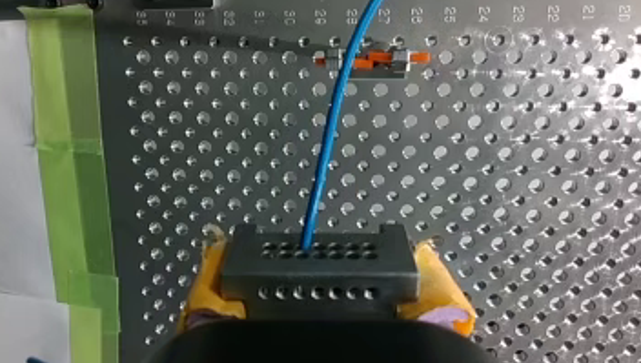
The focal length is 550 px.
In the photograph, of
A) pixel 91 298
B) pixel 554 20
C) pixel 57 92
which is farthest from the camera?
pixel 91 298

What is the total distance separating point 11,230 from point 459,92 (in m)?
0.341

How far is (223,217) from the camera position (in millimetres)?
390

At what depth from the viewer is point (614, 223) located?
35.5cm

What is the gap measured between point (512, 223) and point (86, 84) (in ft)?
0.997

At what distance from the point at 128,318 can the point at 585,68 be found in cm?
36.0

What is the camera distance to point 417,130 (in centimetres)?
35.7

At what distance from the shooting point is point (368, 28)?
1.143 feet

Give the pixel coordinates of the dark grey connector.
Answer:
(319, 254)

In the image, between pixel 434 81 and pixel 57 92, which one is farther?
pixel 57 92

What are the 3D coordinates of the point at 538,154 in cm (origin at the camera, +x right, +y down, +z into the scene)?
(13.8, -1.7, 35.2)

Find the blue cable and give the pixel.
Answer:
[335, 119]

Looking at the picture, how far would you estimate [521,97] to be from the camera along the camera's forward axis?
345 millimetres

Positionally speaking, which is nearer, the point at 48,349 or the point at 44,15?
the point at 44,15

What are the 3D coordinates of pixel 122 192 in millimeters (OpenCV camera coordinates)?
(-142, 8, 393)

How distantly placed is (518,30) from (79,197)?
0.319 meters

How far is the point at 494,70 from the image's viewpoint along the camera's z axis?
34.4 centimetres

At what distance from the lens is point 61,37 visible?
0.374 metres

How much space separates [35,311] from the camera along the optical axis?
42.5 centimetres
